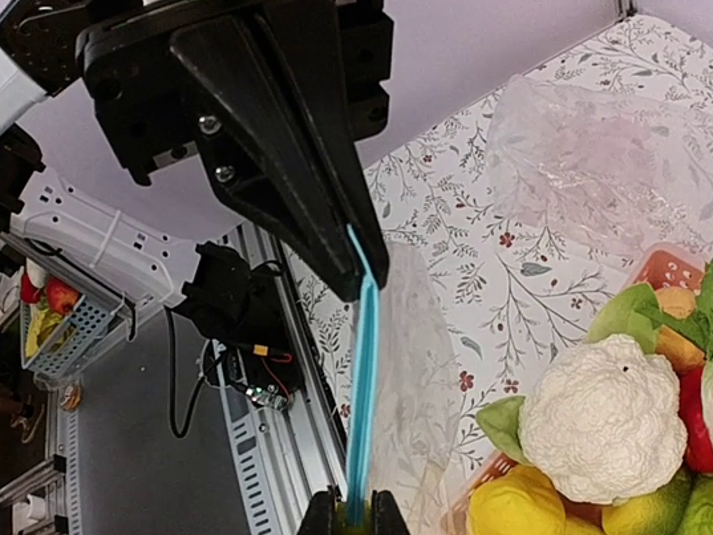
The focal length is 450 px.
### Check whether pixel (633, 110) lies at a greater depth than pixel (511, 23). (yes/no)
no

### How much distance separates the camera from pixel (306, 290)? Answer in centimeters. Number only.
57.3

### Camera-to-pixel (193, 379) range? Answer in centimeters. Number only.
57.7

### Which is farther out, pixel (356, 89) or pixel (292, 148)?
pixel (356, 89)

